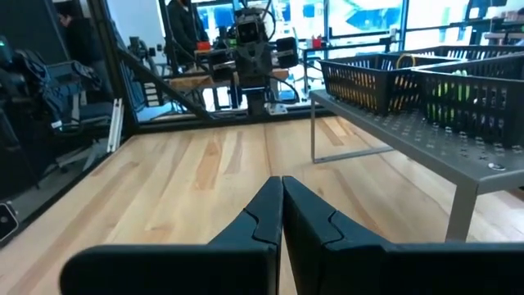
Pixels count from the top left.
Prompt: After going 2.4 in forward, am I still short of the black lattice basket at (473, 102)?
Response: Yep

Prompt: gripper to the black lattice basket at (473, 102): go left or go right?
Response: right

